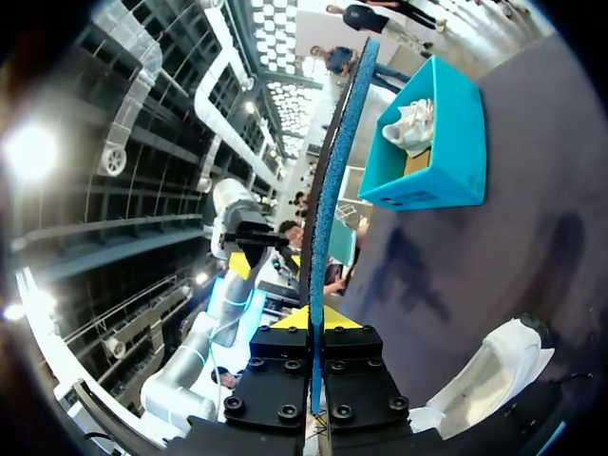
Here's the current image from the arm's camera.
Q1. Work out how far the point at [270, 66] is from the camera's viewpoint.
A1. approx. 4.912 m

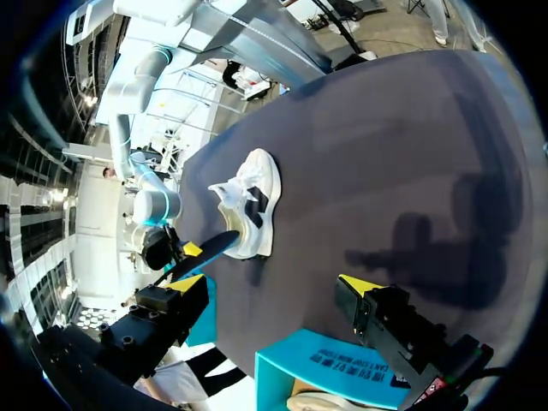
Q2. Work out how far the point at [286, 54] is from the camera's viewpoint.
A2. approx. 0.561 m

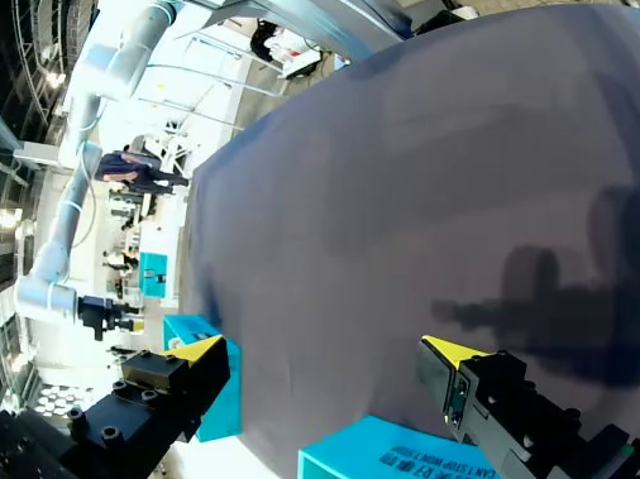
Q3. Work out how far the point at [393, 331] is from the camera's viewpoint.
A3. approx. 0.346 m

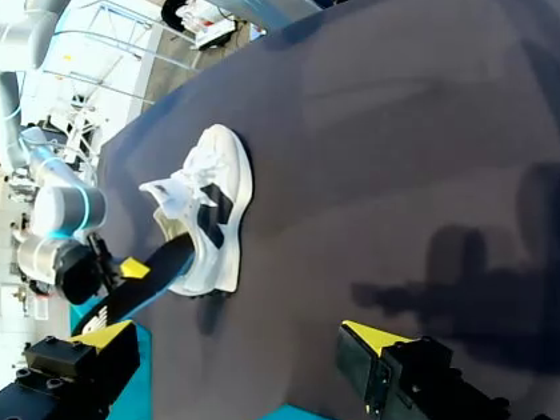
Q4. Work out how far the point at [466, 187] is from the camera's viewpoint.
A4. approx. 0.263 m

